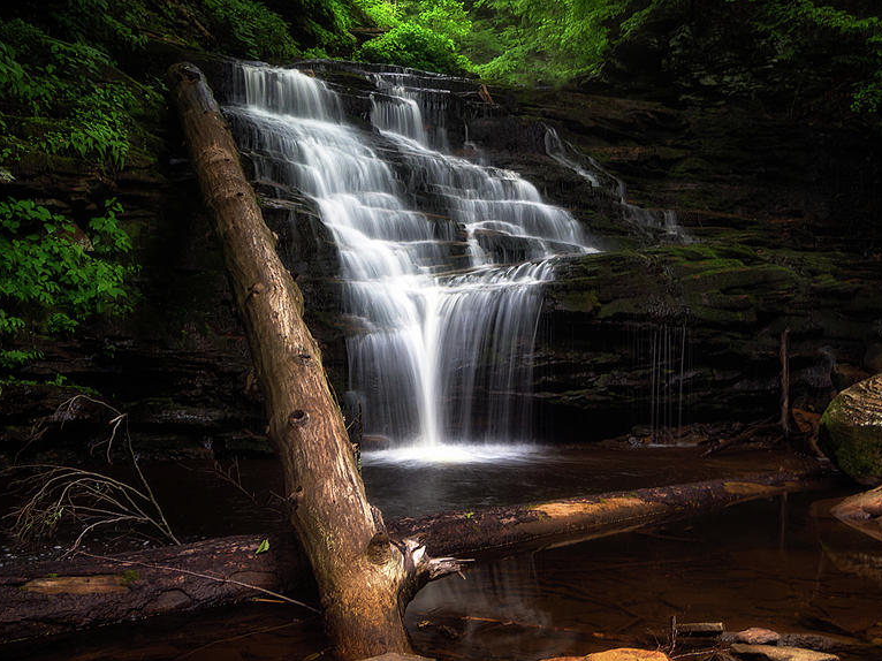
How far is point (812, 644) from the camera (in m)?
2.184
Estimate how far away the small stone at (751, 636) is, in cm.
218.8
